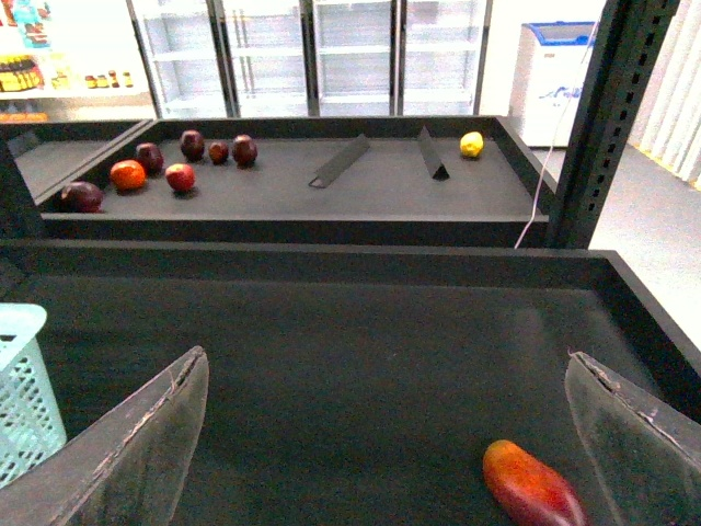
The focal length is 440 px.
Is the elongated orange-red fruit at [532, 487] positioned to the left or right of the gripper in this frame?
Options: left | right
right
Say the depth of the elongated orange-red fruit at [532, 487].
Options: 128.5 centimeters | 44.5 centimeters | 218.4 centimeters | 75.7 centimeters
44.5 centimeters
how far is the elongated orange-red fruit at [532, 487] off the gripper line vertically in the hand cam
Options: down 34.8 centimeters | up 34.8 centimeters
down 34.8 centimeters
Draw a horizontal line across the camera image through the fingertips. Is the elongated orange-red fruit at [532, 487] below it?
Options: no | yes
yes
